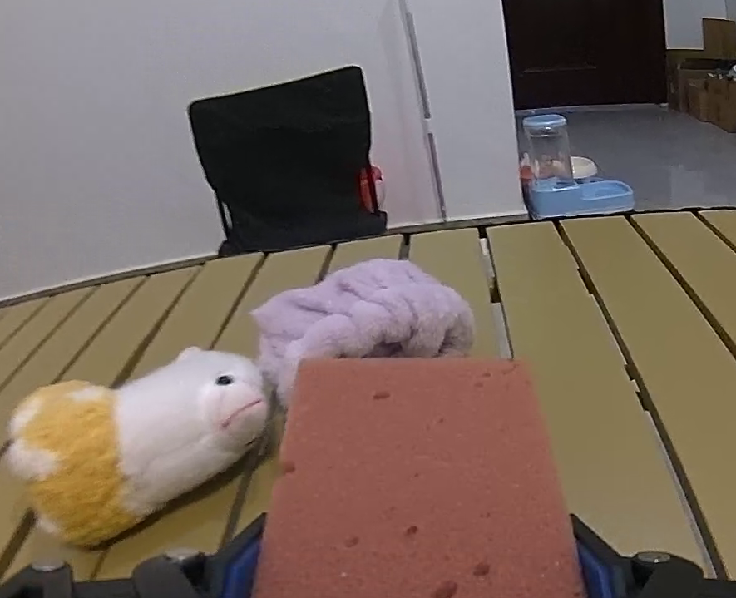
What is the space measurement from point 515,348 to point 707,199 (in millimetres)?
1999

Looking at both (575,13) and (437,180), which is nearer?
(437,180)

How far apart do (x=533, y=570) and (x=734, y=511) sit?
0.132 metres

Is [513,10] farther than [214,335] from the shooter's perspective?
Yes

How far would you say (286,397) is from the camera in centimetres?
25.1

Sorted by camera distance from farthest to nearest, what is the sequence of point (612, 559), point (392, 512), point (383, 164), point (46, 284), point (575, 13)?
point (575, 13) > point (46, 284) > point (383, 164) > point (392, 512) > point (612, 559)

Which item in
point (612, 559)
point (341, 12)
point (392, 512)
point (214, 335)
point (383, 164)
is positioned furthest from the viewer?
point (383, 164)

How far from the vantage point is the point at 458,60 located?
152.7cm

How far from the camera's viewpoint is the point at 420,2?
1.470 m

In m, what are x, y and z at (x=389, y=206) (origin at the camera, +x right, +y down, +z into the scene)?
(0.058, -0.260, 1.725)

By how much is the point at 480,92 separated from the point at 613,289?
132.7 cm

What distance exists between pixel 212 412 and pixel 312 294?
70mm

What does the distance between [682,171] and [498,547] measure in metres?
2.580

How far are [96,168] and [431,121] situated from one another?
1.005 metres

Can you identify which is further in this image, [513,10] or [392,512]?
[513,10]

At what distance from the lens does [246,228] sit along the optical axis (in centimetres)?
126.3

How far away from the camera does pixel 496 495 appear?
0.122 m

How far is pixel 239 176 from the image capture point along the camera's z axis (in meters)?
1.219

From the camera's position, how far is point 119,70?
1.602m

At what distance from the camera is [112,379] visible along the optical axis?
375 mm

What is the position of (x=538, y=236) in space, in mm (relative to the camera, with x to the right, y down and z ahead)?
(127, -49, 454)

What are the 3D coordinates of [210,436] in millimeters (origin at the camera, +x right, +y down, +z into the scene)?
(-65, 54, 242)

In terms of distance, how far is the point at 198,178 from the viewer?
68.36 inches
